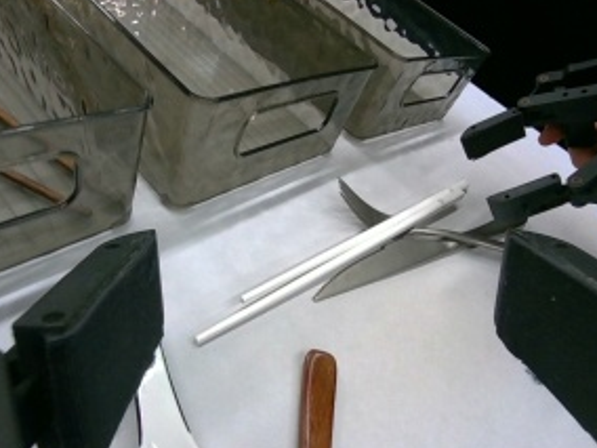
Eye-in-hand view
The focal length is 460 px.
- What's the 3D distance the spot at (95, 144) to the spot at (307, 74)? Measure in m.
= 0.202
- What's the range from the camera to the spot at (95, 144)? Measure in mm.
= 184
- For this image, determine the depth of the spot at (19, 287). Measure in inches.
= 7.8
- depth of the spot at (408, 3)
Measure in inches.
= 18.0
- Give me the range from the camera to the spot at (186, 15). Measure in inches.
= 16.5
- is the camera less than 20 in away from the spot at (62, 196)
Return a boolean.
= true
